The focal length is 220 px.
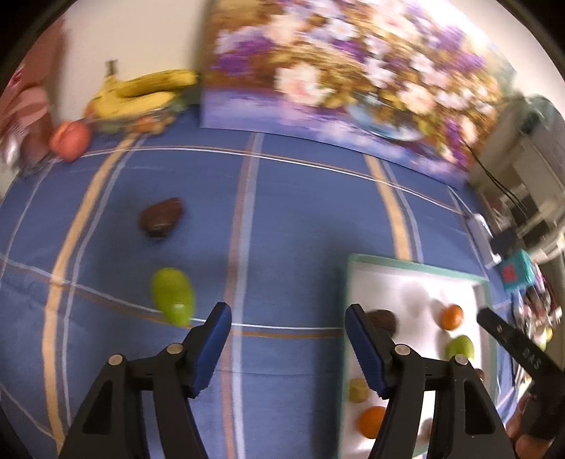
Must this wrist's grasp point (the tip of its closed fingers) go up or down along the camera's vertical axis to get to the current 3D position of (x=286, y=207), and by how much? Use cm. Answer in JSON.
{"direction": "up", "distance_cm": 8.2}

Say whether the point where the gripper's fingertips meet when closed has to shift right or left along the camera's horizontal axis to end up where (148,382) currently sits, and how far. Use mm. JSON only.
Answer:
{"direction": "left", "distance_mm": 51}

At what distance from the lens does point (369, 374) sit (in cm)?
7.2

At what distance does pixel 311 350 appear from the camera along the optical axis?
0.184 m

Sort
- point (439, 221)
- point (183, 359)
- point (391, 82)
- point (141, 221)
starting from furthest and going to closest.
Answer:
1. point (439, 221)
2. point (391, 82)
3. point (141, 221)
4. point (183, 359)

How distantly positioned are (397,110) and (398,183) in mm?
131

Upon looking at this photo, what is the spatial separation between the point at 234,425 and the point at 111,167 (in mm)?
358

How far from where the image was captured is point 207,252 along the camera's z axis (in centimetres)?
20.6

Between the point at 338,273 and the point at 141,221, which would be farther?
the point at 338,273

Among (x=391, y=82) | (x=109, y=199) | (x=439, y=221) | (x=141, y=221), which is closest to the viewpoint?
(x=141, y=221)

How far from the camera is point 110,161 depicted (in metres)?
0.231

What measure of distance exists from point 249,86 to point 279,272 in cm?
27.0

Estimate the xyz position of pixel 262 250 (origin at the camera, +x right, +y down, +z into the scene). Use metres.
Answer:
(-0.023, 0.002, 0.219)

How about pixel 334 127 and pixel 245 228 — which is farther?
pixel 334 127

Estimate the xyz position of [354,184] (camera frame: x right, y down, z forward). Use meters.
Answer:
(0.099, -0.092, 0.293)

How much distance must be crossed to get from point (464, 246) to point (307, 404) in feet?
1.217

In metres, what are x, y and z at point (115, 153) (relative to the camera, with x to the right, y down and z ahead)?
(-0.271, -0.151, 0.240)

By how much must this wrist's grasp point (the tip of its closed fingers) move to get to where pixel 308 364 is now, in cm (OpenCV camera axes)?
(2.1, 7.1, 4.6)

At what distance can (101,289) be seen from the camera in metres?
0.160

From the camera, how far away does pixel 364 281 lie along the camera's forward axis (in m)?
0.224

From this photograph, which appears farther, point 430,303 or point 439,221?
point 439,221

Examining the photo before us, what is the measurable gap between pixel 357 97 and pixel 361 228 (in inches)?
8.37

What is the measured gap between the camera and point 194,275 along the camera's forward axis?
0.193 m

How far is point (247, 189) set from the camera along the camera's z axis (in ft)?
0.817

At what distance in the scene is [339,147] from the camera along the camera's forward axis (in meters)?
0.339

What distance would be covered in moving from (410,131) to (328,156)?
173 mm

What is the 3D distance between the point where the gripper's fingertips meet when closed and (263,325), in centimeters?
6.9
